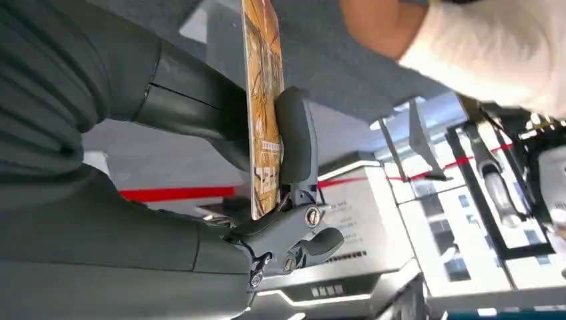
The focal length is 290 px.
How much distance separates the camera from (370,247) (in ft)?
16.616

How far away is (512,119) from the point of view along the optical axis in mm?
1547

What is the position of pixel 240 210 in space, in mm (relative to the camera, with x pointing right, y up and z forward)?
(-153, -172, 1031)

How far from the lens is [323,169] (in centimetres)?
561.6

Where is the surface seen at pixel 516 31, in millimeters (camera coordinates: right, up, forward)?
(422, 238, 519)

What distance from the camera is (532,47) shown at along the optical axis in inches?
20.44

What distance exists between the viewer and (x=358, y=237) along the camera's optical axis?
515.5 cm

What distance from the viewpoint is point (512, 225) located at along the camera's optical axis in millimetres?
1501

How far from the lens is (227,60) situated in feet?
4.255

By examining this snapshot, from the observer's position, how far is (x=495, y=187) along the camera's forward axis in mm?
1535
